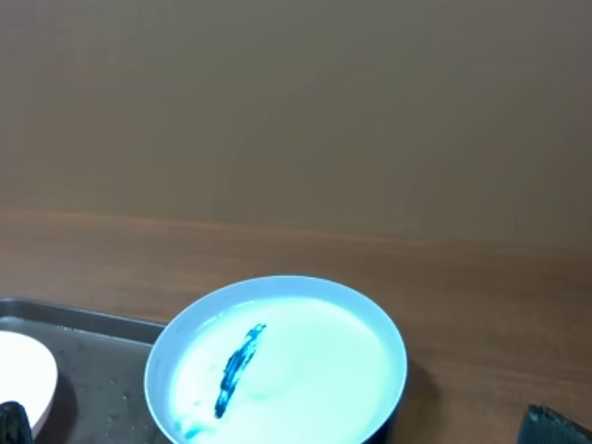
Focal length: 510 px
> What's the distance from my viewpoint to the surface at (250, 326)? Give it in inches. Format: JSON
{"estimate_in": 16.1}
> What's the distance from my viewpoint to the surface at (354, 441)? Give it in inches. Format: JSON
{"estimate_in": 12.1}
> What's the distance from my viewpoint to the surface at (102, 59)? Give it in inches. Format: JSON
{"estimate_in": 24.5}
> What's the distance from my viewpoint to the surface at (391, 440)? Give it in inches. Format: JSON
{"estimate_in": 12.2}
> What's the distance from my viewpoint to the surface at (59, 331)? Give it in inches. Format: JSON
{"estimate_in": 17.6}
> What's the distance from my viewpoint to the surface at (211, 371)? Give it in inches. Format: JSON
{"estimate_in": 14.6}
